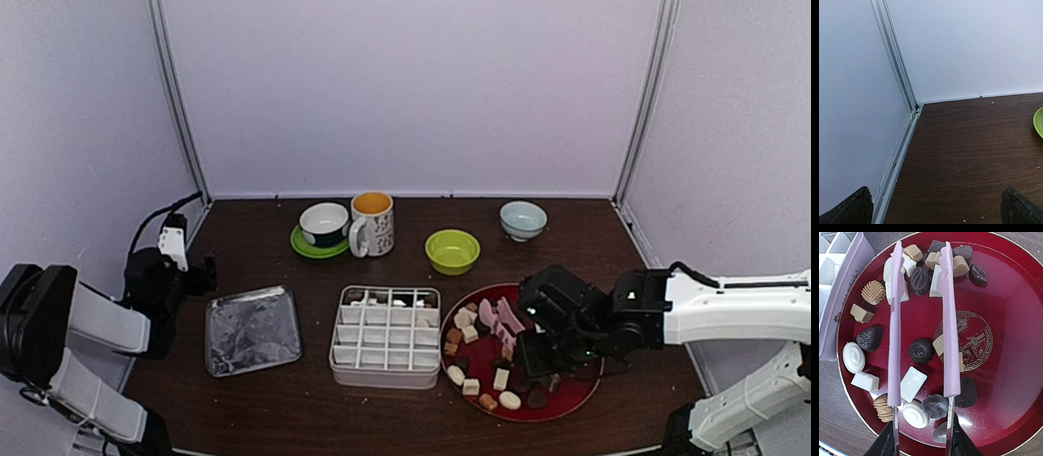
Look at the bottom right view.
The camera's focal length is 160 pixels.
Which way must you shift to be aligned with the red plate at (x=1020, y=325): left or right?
right

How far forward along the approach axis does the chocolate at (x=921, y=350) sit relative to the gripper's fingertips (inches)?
3.5 in

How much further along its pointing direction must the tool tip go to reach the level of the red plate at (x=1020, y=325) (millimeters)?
105 mm

